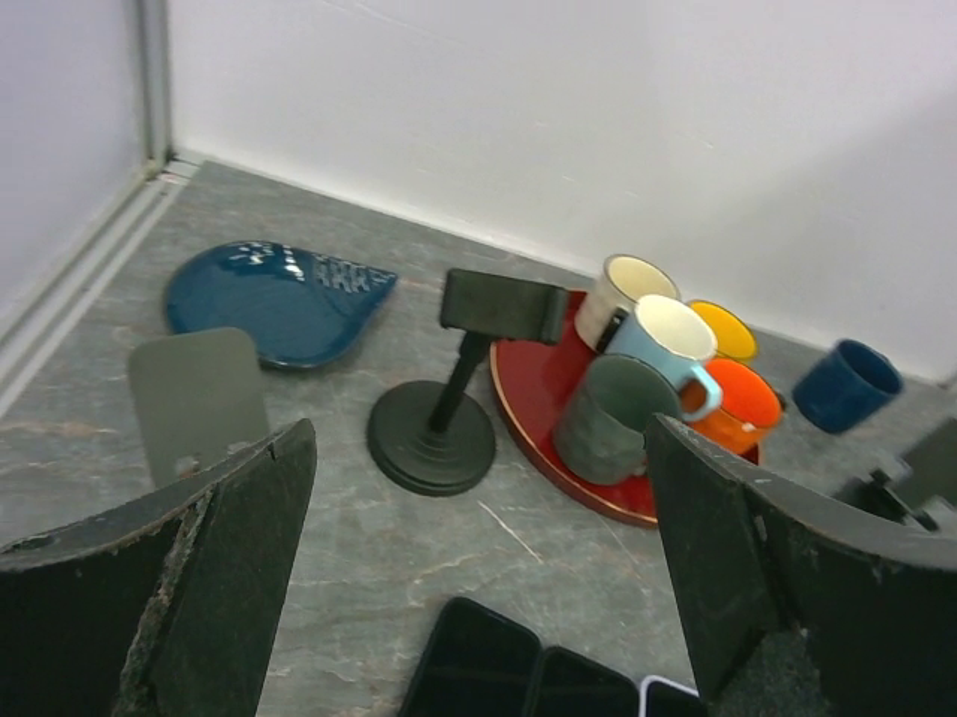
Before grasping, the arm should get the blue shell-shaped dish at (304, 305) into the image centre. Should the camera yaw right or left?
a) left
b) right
a) left

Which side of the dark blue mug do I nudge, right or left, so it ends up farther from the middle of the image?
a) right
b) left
b) left

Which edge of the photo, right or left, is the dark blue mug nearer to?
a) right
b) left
a) right

